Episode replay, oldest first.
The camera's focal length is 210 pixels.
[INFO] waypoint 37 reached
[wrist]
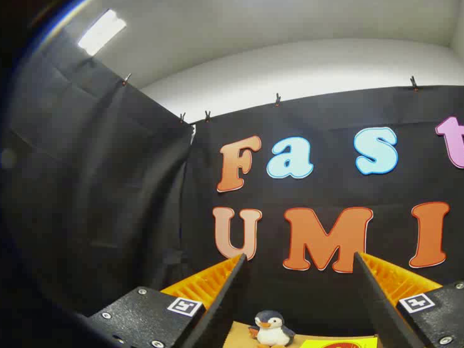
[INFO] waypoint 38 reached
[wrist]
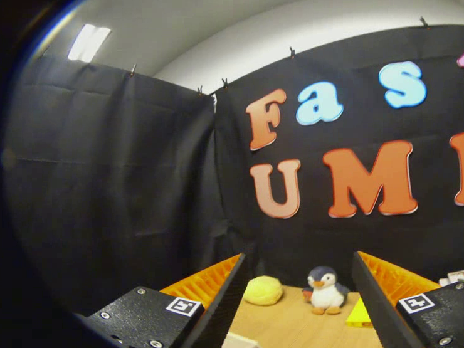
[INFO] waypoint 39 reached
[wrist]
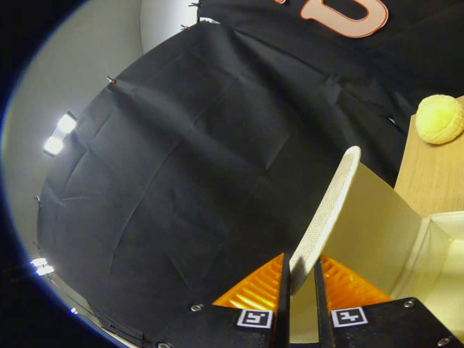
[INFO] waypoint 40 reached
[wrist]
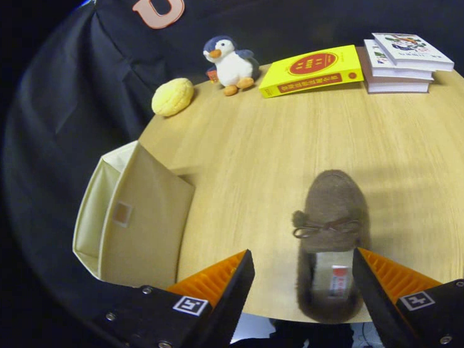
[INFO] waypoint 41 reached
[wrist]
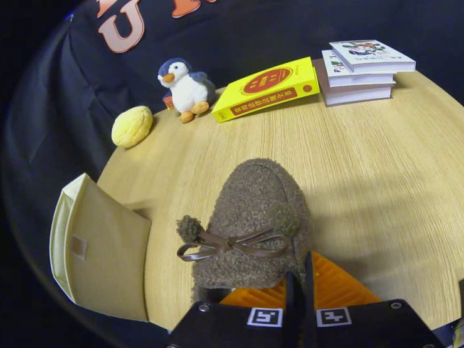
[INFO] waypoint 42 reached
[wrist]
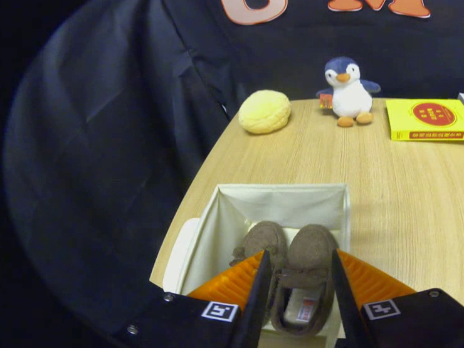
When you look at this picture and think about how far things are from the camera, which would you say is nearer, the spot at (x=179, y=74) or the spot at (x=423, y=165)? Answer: the spot at (x=423, y=165)
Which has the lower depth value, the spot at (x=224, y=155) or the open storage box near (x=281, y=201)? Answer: the open storage box near (x=281, y=201)
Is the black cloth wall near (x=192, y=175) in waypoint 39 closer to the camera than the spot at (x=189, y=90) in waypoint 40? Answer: no
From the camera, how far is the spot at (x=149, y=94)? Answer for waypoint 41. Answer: 901 mm
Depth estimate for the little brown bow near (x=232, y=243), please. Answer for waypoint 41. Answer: 124 mm
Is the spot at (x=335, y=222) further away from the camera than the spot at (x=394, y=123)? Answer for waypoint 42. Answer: no
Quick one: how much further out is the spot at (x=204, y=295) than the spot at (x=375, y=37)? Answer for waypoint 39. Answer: 295 mm
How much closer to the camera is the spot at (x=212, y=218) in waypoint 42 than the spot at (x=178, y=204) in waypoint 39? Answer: 496 mm
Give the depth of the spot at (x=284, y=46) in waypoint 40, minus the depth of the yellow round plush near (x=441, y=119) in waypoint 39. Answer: 322 mm
